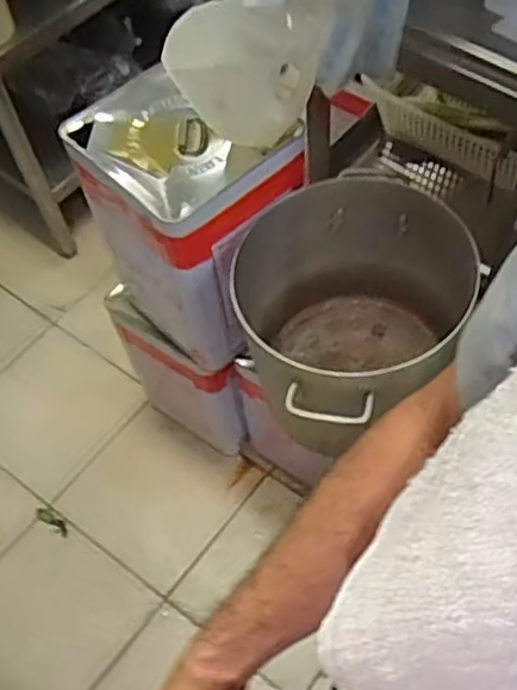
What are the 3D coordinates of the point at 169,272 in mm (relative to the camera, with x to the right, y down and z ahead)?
(-116, -96, 1029)

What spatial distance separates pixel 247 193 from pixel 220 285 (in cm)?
13.7

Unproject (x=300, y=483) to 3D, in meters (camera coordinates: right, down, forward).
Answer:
(0.083, 0.267, 1.445)

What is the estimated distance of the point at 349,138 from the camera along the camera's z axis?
3.905 ft

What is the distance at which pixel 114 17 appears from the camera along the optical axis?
1744 millimetres

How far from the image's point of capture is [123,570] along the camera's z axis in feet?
4.662

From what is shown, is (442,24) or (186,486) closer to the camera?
(442,24)

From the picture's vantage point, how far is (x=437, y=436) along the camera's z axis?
1.307ft

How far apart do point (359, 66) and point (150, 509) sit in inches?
36.78

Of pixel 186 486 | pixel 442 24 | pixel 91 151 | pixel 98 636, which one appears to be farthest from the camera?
pixel 186 486

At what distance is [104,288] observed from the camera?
174.7 cm

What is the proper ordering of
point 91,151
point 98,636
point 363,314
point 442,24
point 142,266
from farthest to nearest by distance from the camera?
1. point 98,636
2. point 363,314
3. point 142,266
4. point 91,151
5. point 442,24

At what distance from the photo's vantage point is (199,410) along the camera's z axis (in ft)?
4.970

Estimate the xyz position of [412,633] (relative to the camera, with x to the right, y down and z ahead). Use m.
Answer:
(0.049, 0.091, 0.232)

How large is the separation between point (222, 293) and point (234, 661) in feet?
2.192

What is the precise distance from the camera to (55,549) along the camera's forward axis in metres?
1.443

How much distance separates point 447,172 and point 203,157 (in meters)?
0.396

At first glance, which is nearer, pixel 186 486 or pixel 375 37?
pixel 375 37

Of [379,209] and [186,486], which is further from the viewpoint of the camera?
[186,486]

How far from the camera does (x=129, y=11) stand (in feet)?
5.739

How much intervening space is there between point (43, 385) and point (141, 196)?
79.6 cm

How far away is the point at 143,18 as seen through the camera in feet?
5.759

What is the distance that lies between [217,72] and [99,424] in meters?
0.848
